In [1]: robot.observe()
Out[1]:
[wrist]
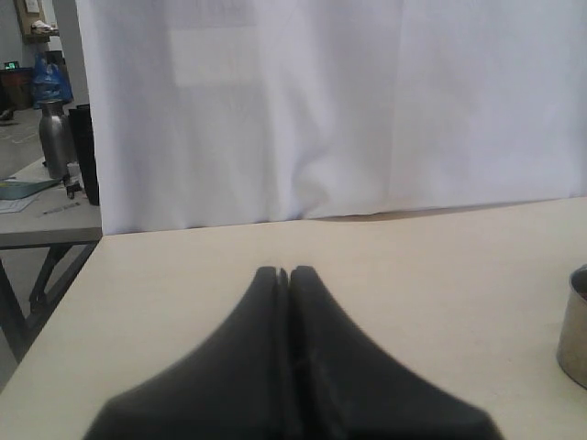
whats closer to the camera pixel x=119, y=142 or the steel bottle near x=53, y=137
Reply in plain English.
When pixel x=119, y=142 and the steel bottle near x=53, y=137 are compared by distance to the camera, the closer is pixel x=119, y=142.
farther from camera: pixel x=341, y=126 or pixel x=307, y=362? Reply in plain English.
Of pixel x=341, y=126 and pixel x=307, y=362, the one farther from the camera is pixel x=341, y=126.
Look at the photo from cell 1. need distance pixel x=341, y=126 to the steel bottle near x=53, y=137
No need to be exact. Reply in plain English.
Pixel x=341, y=126 and the steel bottle near x=53, y=137 sit about 53cm from each other.
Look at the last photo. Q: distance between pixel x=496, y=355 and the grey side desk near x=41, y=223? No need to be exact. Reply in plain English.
The distance separating pixel x=496, y=355 and the grey side desk near x=41, y=223 is roughly 62cm.
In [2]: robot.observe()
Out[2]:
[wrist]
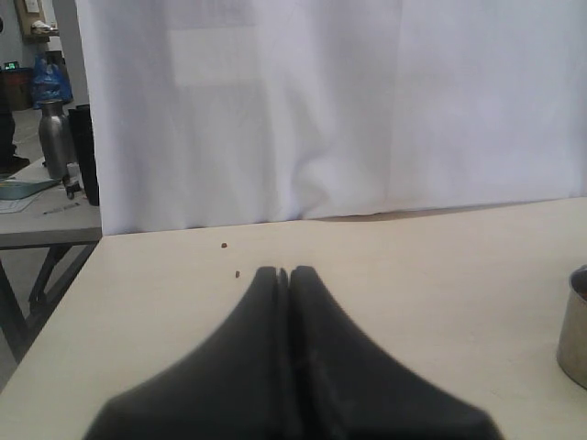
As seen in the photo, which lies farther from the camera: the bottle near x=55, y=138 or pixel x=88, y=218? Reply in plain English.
When the bottle near x=55, y=138 and pixel x=88, y=218 are compared by camera distance, the farther is the bottle near x=55, y=138.
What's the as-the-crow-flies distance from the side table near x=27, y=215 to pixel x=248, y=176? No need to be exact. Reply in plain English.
The distance of the side table near x=27, y=215 from pixel x=248, y=176 is about 36cm.
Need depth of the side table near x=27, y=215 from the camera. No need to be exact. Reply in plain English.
From the viewpoint of this photo, the side table near x=27, y=215 is 70cm away.
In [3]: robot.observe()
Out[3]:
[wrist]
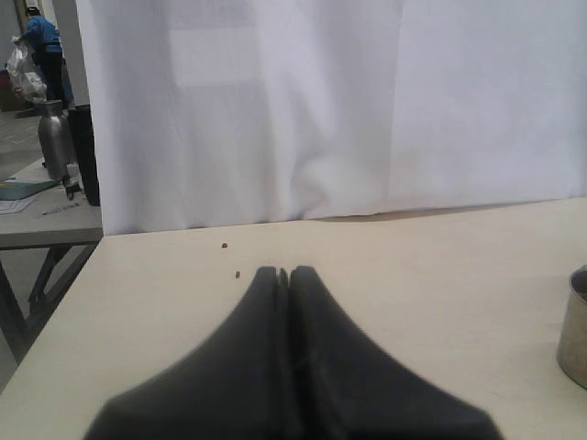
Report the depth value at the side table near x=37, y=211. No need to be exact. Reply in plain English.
Measured from the camera, the side table near x=37, y=211 is 71cm away.
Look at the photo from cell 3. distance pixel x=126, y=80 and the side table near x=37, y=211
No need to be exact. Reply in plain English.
The direct distance between pixel x=126, y=80 and the side table near x=37, y=211 works out to 31cm.
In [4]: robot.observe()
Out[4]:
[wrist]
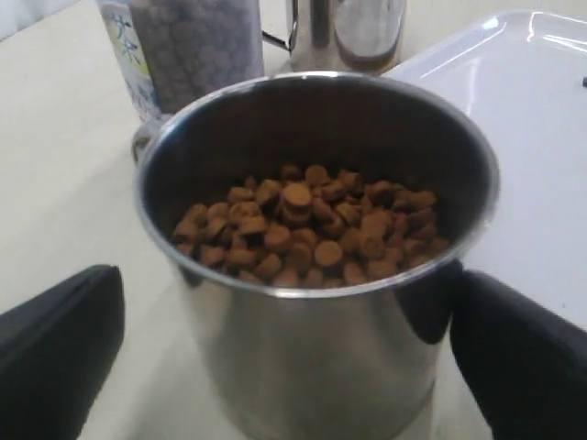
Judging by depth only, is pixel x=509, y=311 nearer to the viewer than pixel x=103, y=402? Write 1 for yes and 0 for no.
1
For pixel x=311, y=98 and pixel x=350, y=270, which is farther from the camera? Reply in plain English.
Of pixel x=311, y=98 and pixel x=350, y=270, the more remote from the camera is pixel x=311, y=98.
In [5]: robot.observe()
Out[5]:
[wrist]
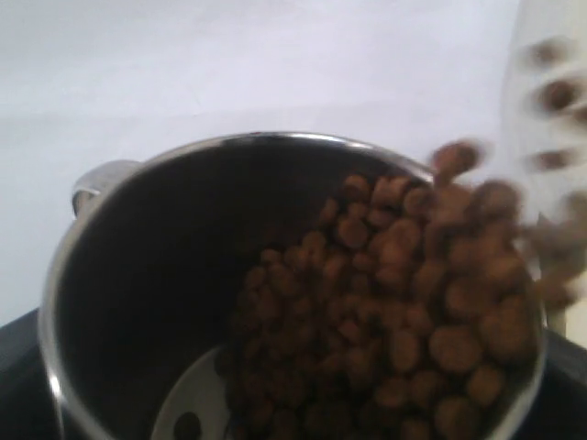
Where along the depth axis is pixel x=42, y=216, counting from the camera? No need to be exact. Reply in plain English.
The scene depth at pixel x=42, y=216 is 26cm.
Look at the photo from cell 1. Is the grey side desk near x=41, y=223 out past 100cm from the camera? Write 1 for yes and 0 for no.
0
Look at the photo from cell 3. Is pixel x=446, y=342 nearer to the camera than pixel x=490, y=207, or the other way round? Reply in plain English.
Weighing pixel x=490, y=207 against pixel x=446, y=342 for camera distance, the nearer is pixel x=446, y=342.
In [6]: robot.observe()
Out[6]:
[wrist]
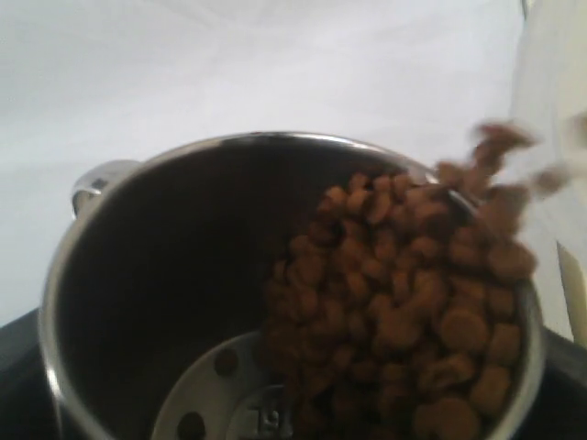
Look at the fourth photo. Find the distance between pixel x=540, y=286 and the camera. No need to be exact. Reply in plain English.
The estimated depth of pixel x=540, y=286 from the camera is 17cm.
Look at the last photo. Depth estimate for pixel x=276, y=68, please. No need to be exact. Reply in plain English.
The estimated depth of pixel x=276, y=68 from the camera is 29cm.
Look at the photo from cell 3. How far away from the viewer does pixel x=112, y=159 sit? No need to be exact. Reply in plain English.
The camera sees pixel x=112, y=159 at a depth of 57cm.
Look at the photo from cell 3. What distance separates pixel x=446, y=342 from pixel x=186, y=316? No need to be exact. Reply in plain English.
The real-world distance between pixel x=446, y=342 and pixel x=186, y=316 is approximately 24cm.
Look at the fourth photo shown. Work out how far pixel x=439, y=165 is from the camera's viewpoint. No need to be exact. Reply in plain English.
Judging by eye, pixel x=439, y=165 is 13cm from the camera.
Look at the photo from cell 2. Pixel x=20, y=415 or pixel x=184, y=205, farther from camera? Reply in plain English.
Comparing how far pixel x=20, y=415 and pixel x=184, y=205 are from the camera, the farther is pixel x=184, y=205.
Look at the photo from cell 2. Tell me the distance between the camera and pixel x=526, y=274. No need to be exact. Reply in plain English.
Pixel x=526, y=274 lies at roughly 50cm from the camera.
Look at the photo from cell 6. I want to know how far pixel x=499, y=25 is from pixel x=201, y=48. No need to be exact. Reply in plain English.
The Euclidean distance from pixel x=499, y=25 to pixel x=201, y=48 measures 20cm.
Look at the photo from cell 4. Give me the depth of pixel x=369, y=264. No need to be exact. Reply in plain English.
The range from the camera to pixel x=369, y=264 is 12cm.
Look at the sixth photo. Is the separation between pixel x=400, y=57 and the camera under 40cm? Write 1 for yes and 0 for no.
1
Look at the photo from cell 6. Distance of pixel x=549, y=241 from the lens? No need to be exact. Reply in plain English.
The range from the camera to pixel x=549, y=241 is 32cm.
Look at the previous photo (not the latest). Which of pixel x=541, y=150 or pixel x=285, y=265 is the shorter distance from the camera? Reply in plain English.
Looking at pixel x=541, y=150 and pixel x=285, y=265, the camera sits closer to pixel x=285, y=265.
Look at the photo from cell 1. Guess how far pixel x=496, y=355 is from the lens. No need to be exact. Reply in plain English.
The distance between the lens and pixel x=496, y=355 is 38cm.
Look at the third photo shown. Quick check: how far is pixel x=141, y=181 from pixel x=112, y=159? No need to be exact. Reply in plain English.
In the real scene, pixel x=141, y=181 and pixel x=112, y=159 are separated by 4cm, point to point.
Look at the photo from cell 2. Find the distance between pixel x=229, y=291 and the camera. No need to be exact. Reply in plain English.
The camera is separated from pixel x=229, y=291 by 48cm.
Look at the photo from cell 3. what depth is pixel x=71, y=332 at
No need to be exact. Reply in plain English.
From where the picture was taken, pixel x=71, y=332 is about 42cm away.
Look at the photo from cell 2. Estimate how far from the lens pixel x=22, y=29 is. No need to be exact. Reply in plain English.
The camera is separated from pixel x=22, y=29 by 340cm.
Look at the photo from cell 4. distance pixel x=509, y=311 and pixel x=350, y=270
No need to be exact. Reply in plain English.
A string stretched from pixel x=509, y=311 to pixel x=350, y=270 would measure 4cm.
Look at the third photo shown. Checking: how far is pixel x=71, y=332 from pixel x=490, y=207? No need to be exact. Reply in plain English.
The 3D distance between pixel x=71, y=332 and pixel x=490, y=207 comes to 57cm.
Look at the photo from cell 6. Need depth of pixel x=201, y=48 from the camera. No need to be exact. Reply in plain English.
From the lens, pixel x=201, y=48 is about 28cm away.
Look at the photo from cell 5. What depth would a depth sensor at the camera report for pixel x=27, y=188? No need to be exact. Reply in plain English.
Relative to the camera, pixel x=27, y=188 sits at a depth of 26cm.
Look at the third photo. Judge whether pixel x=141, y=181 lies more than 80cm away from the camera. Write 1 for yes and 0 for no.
0
